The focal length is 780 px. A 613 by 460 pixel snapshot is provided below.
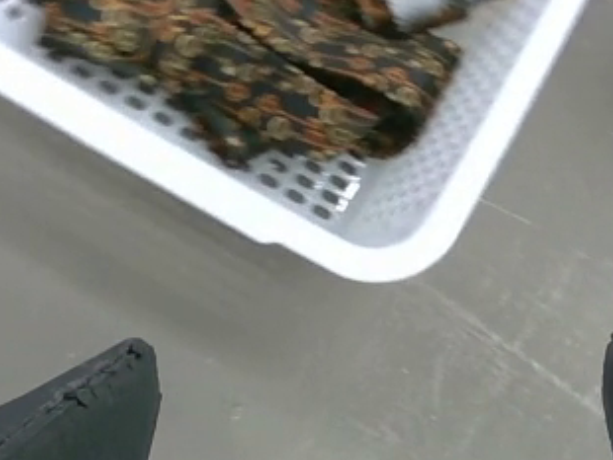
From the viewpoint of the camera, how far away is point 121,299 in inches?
15.26

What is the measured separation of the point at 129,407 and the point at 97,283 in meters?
0.262

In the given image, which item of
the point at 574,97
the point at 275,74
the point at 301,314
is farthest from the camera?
the point at 574,97

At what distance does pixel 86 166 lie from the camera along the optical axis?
15.84 inches

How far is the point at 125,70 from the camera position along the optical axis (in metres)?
0.387

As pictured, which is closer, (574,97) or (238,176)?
(238,176)

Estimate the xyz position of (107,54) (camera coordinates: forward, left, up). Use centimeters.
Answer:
(38.1, 9.4, 8.4)

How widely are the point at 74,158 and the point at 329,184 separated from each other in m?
0.130

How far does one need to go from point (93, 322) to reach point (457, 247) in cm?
19.1

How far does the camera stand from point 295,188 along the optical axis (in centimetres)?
40.7

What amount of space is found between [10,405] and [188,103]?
0.296 m

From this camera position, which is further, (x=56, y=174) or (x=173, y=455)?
(x=56, y=174)

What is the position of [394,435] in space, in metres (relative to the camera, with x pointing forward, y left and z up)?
(0.386, -0.045, -0.104)

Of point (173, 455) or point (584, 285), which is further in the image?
point (584, 285)

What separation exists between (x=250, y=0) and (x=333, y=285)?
15.2cm

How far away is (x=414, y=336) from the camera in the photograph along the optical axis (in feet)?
1.314

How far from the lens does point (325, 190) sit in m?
0.409

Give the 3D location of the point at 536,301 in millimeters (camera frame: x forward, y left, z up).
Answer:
(413, -126, -39)

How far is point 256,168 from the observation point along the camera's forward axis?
0.405 metres

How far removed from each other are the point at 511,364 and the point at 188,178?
0.206m

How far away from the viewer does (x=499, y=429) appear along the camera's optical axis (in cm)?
39.3

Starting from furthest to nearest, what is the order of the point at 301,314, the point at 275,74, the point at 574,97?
the point at 574,97
the point at 301,314
the point at 275,74

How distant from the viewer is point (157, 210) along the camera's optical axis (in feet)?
1.316
